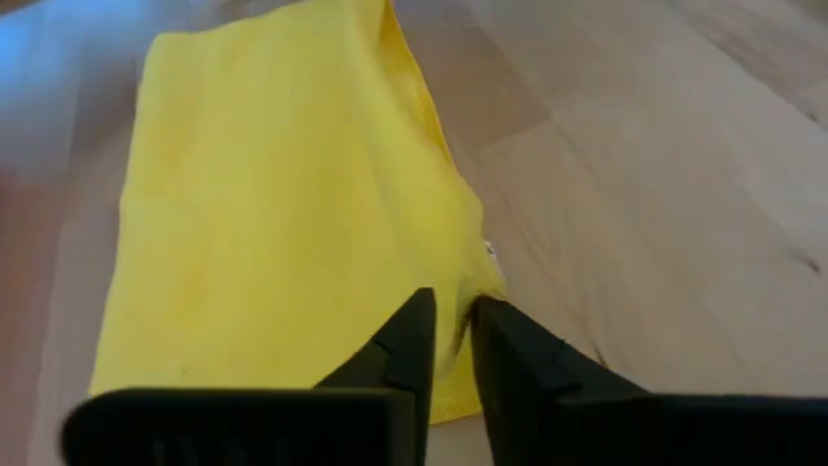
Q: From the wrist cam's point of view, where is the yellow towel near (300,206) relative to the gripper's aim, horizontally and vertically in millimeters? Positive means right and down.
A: (-67, -1)
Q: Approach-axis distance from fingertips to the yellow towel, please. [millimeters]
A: 97
